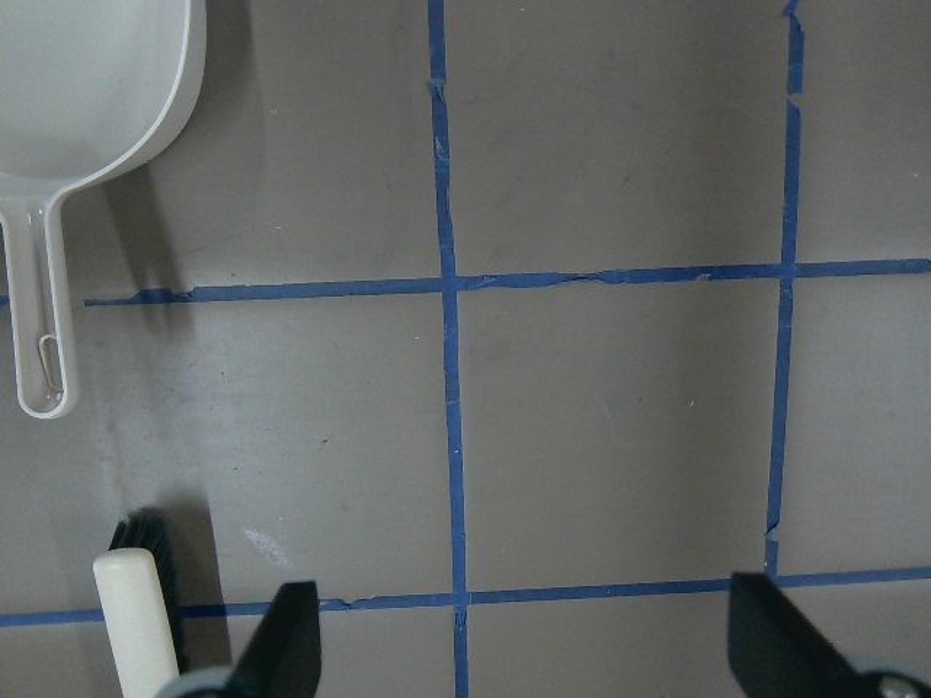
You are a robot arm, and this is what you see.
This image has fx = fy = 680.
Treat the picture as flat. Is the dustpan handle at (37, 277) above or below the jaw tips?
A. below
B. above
B. above
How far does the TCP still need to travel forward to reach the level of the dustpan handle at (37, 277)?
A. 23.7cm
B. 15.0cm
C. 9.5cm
A. 23.7cm
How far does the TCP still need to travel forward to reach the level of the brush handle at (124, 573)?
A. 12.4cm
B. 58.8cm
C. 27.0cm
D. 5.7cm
C. 27.0cm
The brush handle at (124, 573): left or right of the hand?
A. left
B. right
A. left
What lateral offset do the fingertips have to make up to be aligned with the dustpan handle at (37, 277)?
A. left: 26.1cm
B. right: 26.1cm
A. left: 26.1cm
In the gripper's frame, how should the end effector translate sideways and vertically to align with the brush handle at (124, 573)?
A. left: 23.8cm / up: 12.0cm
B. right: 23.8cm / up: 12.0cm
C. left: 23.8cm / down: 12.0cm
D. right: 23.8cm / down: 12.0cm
C. left: 23.8cm / down: 12.0cm
